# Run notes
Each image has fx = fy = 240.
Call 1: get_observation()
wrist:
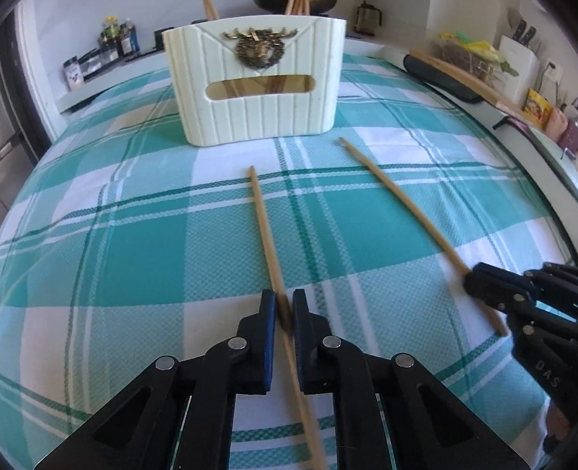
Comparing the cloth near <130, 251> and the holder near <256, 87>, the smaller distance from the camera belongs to the cloth.
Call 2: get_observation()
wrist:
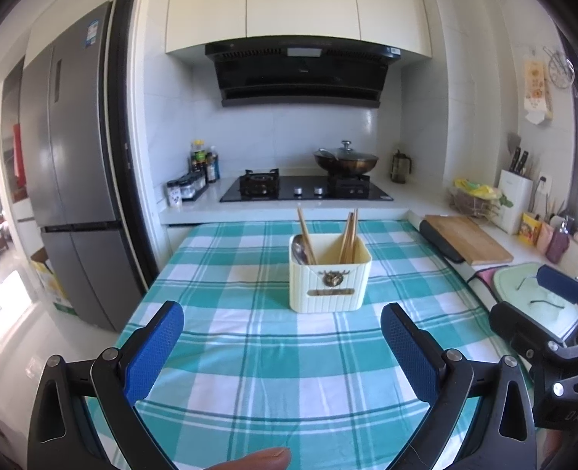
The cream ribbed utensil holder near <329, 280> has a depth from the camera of 437 millimeters.
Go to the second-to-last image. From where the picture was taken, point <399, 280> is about 135 millimeters away.
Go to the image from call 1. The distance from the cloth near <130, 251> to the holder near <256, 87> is 170 millimeters.
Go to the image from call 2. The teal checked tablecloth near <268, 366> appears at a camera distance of 362 millimeters.
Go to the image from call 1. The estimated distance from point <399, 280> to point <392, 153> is 144 millimeters.
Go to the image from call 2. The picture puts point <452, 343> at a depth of 361 millimeters.
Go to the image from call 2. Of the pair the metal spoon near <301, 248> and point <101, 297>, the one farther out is point <101, 297>.
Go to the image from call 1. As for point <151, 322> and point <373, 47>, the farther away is point <373, 47>.
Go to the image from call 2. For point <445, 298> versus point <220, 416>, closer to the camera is point <220, 416>.
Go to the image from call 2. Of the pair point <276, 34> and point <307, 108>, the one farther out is point <307, 108>.
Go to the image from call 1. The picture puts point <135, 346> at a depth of 104 millimeters.
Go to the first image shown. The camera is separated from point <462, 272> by 138 millimeters.
